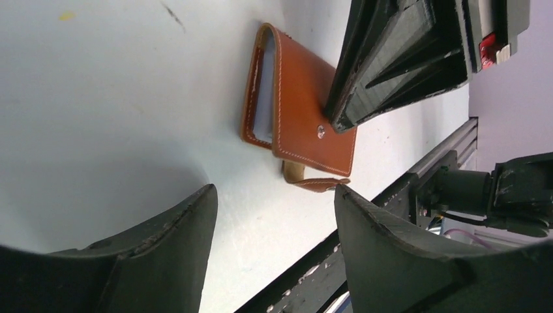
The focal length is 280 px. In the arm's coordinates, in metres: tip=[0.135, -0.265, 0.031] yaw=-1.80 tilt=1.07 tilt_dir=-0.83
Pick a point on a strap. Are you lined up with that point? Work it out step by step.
Strap: pixel (319, 185)
Spot straight below the gripper: (242, 184)
Gap right in the picture ≈ 0.054 m
Gap up in the picture ≈ -0.006 m
Picture right, in the arm's axes = (cos(yaw), sin(yaw)) = (cos(-1.80), sin(-1.80)) = (-0.227, -0.974)
Picture up, in the arm's axes = (-sin(yaw), cos(yaw)) = (0.974, -0.227)
Move = gap right × picture right + gap up × picture up = 0.054 × (-0.227, -0.974) + (-0.006) × (0.974, -0.227) = (-0.018, -0.051) m
New position = tip + move = (0.135, -0.265) + (-0.018, -0.051) = (0.117, -0.316) m
Length of the move = √((-0.018)² + (-0.051)²) = 0.054 m
Lined up (within 0.02 m)? 0.054 ≥ 0.02, so no
